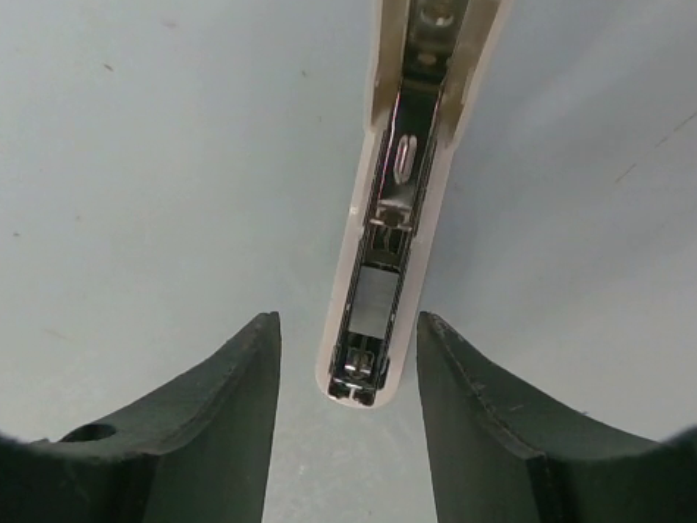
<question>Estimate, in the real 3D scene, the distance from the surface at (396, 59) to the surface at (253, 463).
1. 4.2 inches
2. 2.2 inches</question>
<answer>1.</answer>
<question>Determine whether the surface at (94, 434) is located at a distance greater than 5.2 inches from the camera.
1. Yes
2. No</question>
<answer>2.</answer>
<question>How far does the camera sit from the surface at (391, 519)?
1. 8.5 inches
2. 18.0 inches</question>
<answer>1.</answer>
